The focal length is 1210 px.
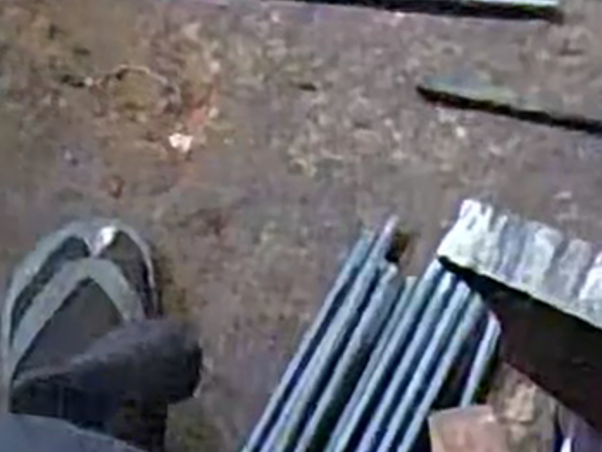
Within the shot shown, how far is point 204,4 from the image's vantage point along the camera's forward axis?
1.05 metres

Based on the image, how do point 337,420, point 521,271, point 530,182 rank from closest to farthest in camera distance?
point 521,271 → point 337,420 → point 530,182

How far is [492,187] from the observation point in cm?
96.6

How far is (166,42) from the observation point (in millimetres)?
1041

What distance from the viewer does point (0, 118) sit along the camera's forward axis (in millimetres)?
1017

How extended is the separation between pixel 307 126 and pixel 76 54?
0.21 m

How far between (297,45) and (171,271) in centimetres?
23.2

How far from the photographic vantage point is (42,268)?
91.0cm

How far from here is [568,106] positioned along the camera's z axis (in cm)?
99.9

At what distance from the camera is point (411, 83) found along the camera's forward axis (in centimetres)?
100.8

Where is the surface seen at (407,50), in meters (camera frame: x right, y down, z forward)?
(0.090, -0.147, 1.020)

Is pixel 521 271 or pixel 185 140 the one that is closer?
pixel 521 271

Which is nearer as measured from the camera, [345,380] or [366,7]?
[345,380]

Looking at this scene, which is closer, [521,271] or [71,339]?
[521,271]

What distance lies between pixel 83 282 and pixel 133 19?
0.857 ft

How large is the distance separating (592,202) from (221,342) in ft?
1.04

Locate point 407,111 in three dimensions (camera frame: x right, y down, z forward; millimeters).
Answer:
(88, -94, 997)

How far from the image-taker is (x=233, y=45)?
103.2 cm

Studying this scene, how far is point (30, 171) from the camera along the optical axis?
99.8 cm

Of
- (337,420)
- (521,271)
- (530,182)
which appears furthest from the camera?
(530,182)

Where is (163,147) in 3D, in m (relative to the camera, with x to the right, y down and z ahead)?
(-0.110, -0.063, 1.002)

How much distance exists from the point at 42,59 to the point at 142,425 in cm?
34.1

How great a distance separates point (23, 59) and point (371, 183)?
31.1 cm
